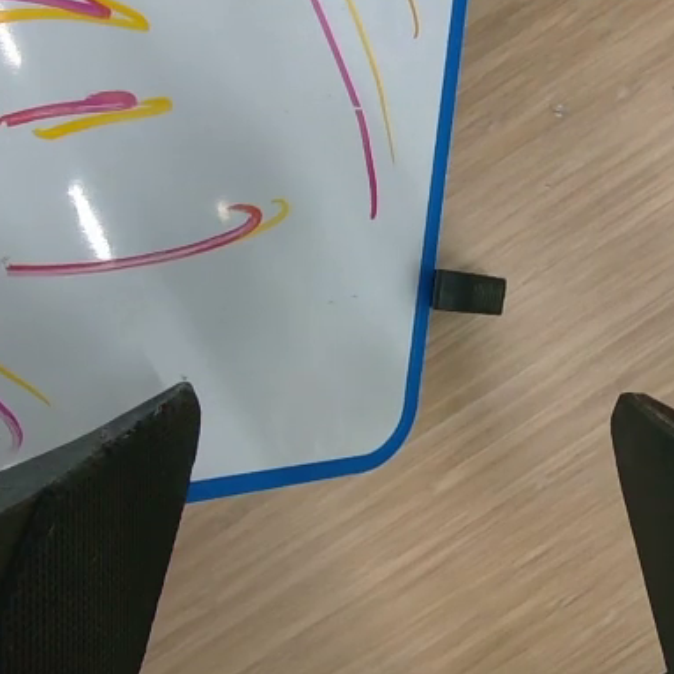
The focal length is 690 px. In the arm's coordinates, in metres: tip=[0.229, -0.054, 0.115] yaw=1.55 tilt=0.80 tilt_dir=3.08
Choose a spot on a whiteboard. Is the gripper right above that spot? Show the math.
Whiteboard: pixel (162, 120)
Spot straight below the gripper: (405, 354)
Gap right in the picture ~ -0.058 m
Gap up in the picture ~ 0.065 m
Picture right, in the arm's axes = (cos(yaw), sin(yaw)) = (cos(1.55), sin(1.55)) = (0.021, 1.000)
Picture up, in the arm's axes = (-sin(yaw), cos(yaw)) = (-1.000, 0.021)
Move = gap right * picture right + gap up * picture up = -0.058 * (0.021, 1.000) + 0.065 * (-1.000, 0.021) = (-0.066, -0.057) m
Goal = tip + move = (0.229, -0.054) + (-0.066, -0.057) = (0.163, -0.111) m
Distance to move = sqrt((-0.066)**2 + (-0.057)**2) = 0.087 m
Lined up (within 0.02 m)? 0.087 >= 0.02, so no
